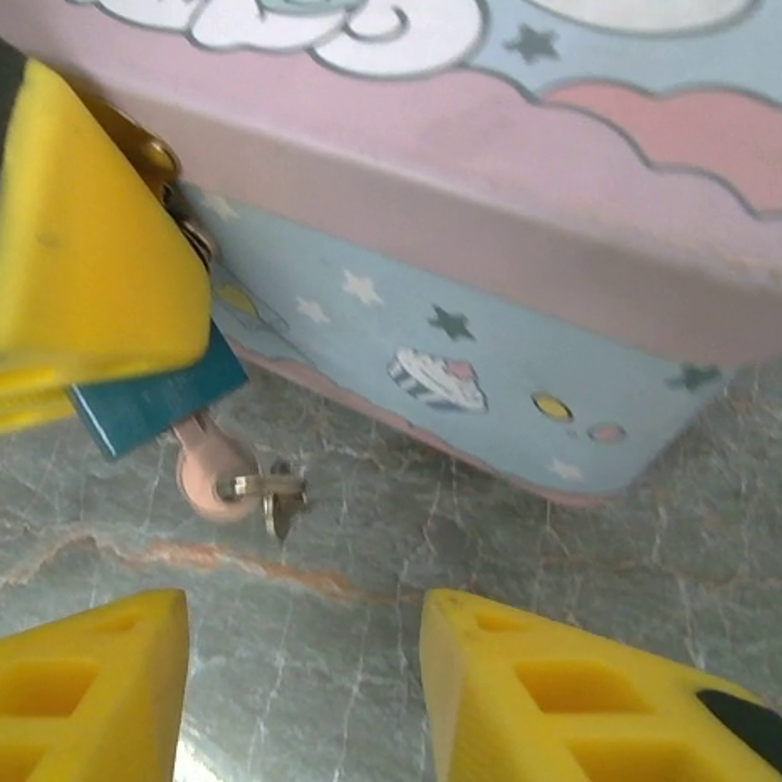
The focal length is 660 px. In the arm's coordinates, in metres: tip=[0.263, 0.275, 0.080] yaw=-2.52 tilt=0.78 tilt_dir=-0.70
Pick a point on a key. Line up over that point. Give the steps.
Key: at (213, 477)
Going straight down, the gripper lands at: (369, 602)
Offset right in the image ≈ -0.011 m
Offset up in the image ≈ 0.020 m
Image right, in the arm's axes = (cos(yaw), sin(yaw)) = (cos(-2.52), sin(-2.52)) = (-0.813, -0.582)
Image up, in the arm's axes = (-sin(yaw), cos(yaw)) = (0.582, -0.813)
Move = offset right × image right + offset up × image up = -0.011 × (-0.813, -0.582) + 0.020 × (0.582, -0.813) = (0.021, -0.010) m
Goal = tip + move = (0.263, 0.275) + (0.021, -0.010) = (0.284, 0.265) m
Distance to move = √(0.021² + (-0.010)²) = 0.023 m
Lined up to begin with (within 0.02 m)? 0.023 ≥ 0.02, so no
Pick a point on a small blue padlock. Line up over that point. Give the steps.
Small blue padlock: at (160, 406)
Going straight down, the gripper lands at: (369, 602)
Offset right in the image ≈ -0.018 m
Offset up in the image ≈ 0.029 m
Image right, in the arm's axes = (cos(yaw), sin(yaw)) = (cos(-2.52), sin(-2.52)) = (-0.813, -0.582)
Image up, in the arm's axes = (-sin(yaw), cos(yaw)) = (0.582, -0.813)
Move = offset right × image right + offset up × image up = -0.018 × (-0.813, -0.582) + 0.029 × (0.582, -0.813) = (0.032, -0.013) m
Goal = tip + move = (0.263, 0.275) + (0.032, -0.013) = (0.295, 0.262) m
Distance to move = √(0.032² + (-0.013)²) = 0.035 m
Lined up to begin with (within 0.02 m)? 0.035 ≥ 0.02, so no
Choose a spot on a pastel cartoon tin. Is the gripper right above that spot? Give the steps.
Pastel cartoon tin: at (499, 178)
Going straight down, the gripper lands at: (369, 602)
Offset right in the image ≈ 0.028 m
Offset up in the image ≈ 0.040 m
Image right, in the arm's axes = (cos(yaw), sin(yaw)) = (cos(-2.52), sin(-2.52)) = (-0.813, -0.582)
Image up, in the arm's axes = (-sin(yaw), cos(yaw)) = (0.582, -0.813)
Move = offset right × image right + offset up × image up = 0.028 × (-0.813, -0.582) + 0.040 × (0.582, -0.813) = (0.001, -0.049) m
Goal = tip + move = (0.263, 0.275) + (0.001, -0.049) = (0.264, 0.226) m
Distance to move = √(0.001² + (-0.049)²) = 0.049 m
Lined up (within 0.02 m)? 0.049 ≥ 0.02, so no
